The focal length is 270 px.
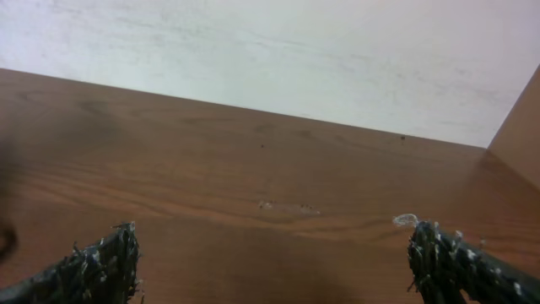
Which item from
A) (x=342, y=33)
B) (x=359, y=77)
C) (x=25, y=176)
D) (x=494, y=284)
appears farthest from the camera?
(x=359, y=77)

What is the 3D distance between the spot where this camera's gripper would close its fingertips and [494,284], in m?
0.06

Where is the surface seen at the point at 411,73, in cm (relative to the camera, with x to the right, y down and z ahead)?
(29.9, -16.0, 56.5)

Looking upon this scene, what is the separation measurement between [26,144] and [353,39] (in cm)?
56.8

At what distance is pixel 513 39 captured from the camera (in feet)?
1.74

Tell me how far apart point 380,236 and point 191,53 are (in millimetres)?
472

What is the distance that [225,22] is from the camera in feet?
1.71

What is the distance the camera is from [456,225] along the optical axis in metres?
0.39

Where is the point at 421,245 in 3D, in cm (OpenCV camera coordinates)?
(4.6, 2.8, 8.1)

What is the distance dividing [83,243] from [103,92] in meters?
0.40

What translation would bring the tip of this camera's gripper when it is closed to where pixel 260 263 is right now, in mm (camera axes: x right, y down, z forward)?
(-7, 82, 188)

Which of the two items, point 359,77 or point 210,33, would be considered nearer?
point 210,33

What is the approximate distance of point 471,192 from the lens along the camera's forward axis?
47.9cm

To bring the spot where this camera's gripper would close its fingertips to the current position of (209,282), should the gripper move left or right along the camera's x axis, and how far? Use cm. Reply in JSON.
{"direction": "left", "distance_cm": 5.4}

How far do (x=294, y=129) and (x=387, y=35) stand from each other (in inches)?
10.07

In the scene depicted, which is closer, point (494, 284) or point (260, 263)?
point (494, 284)

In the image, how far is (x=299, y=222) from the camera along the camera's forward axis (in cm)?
34.3

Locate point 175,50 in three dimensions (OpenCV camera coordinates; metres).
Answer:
(-0.186, -0.202, 0.548)

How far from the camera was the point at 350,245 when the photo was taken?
0.33m

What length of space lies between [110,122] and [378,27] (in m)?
0.52

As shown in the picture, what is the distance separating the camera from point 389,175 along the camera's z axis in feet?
1.58

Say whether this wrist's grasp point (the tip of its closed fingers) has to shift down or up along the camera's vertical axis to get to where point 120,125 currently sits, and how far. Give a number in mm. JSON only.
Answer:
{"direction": "up", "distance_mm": 78}

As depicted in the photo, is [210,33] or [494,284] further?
[210,33]

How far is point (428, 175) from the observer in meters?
0.51

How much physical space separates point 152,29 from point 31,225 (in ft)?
1.31

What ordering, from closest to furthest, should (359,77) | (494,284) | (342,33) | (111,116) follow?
(494,284)
(111,116)
(342,33)
(359,77)

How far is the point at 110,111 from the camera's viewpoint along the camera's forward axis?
501mm
